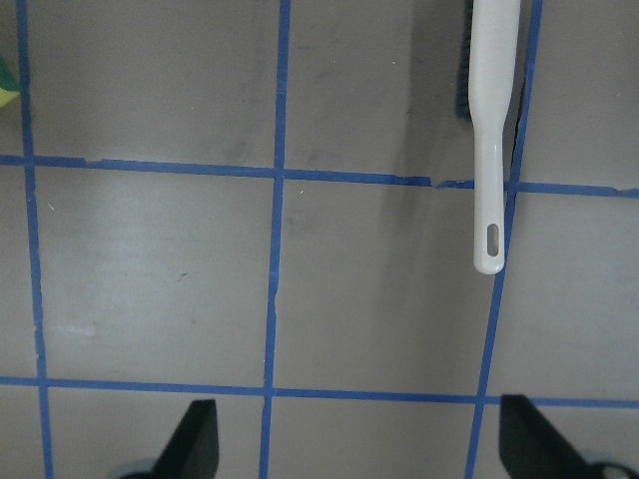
How far must you still advance to be level with the brush handle at pixel 495,17? Tell me briefly.
24.5 centimetres in the pointing direction.
Estimate the sideways and vertical offset of the brush handle at pixel 495,17 from the gripper's line of sight. Answer in a sentence.
Move 12.9 centimetres to the right and 21.8 centimetres up to align with the brush handle at pixel 495,17.
